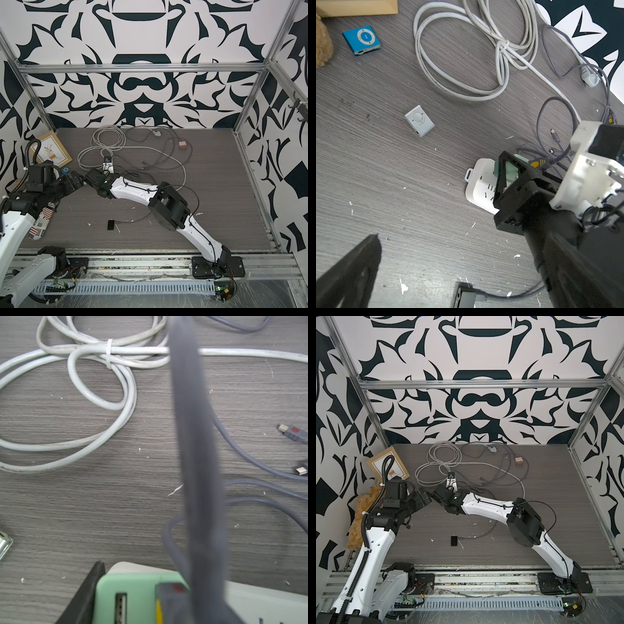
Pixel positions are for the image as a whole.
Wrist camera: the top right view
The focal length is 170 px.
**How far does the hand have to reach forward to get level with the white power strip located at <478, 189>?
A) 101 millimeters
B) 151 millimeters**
B) 151 millimeters

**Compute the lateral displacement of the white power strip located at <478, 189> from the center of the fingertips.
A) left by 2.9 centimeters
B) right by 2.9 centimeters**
B) right by 2.9 centimeters

